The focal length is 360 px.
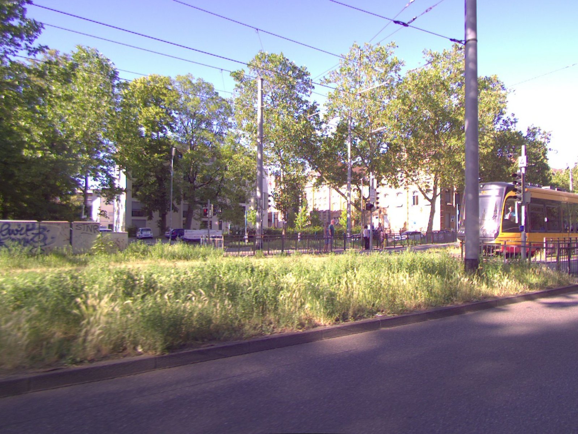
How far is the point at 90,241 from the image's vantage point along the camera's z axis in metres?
12.8

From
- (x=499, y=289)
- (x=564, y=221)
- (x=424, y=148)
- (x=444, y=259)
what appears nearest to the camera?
(x=499, y=289)

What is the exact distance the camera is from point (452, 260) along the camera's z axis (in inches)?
312

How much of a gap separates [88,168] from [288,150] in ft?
58.8

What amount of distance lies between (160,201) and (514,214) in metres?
46.8

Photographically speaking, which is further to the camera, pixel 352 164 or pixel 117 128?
pixel 352 164

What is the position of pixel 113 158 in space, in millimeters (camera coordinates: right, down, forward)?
(-10136, -3223, 21287)

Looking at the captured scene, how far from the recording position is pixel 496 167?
49.7 meters

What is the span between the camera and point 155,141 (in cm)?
5488

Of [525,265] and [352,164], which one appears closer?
[525,265]

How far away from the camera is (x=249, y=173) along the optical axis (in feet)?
109

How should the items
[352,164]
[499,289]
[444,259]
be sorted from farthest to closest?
1. [352,164]
2. [444,259]
3. [499,289]

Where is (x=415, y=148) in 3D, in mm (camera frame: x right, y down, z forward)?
(16241, -8427, 44909)

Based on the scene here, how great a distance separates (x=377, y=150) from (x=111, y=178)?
79.1 ft

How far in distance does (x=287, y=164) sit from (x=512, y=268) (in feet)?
73.4

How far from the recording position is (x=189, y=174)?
54.5m

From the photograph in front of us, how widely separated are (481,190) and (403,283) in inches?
466

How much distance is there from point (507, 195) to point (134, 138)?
21.5m

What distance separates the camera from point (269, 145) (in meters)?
28.8

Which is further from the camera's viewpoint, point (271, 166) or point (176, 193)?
point (176, 193)

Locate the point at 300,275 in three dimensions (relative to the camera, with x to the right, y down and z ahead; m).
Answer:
(0.20, 0.95, 6.03)

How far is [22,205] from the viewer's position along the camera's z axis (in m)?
33.6

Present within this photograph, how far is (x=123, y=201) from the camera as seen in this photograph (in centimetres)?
5801
